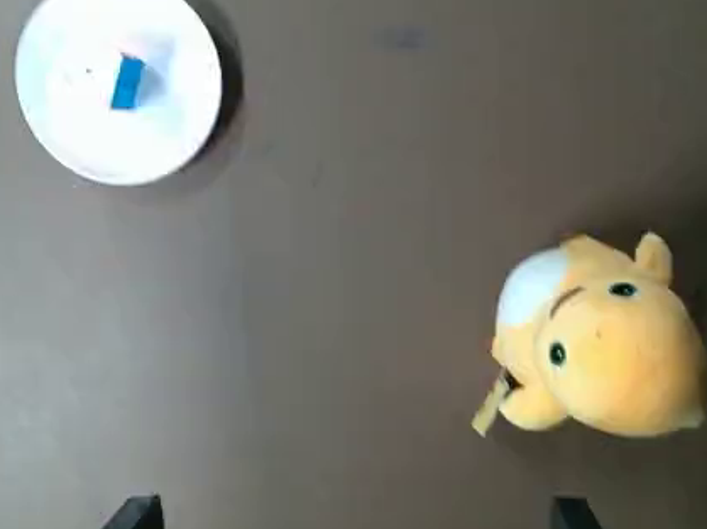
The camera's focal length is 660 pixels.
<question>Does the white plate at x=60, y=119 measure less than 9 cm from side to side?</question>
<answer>nope</answer>
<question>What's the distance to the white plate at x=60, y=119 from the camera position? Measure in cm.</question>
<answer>Around 60 cm.</answer>
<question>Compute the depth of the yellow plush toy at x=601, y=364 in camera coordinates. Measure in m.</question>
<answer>Estimated at 0.42 m.</answer>
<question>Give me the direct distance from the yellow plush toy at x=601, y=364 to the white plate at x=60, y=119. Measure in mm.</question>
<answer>Approximately 514 mm.</answer>
